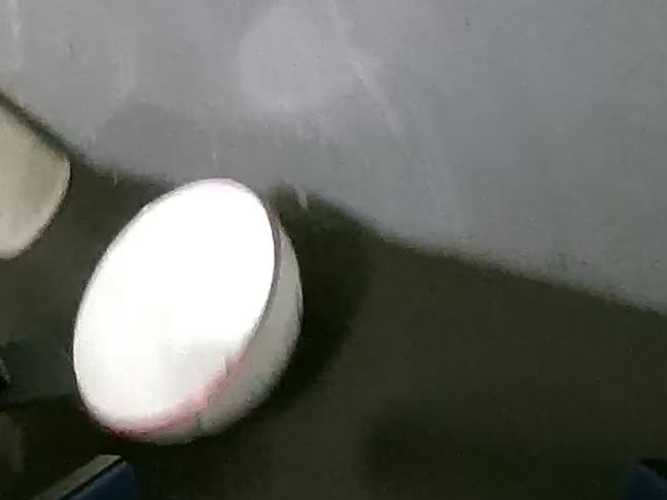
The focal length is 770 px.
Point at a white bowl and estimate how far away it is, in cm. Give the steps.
Position in the image: (190, 315)
Opposite edges: (131, 435), (253, 192)
Apparent size = √((253 - 131)² + (435 - 192)²) = 272 px
Physical size ≈ 7.9 cm
Depth = focal length · physical size / apparent size = 770 · 7.9 / 272 = 22.4 cm
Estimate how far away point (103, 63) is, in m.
0.238
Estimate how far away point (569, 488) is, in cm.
17.2
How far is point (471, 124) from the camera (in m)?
0.164
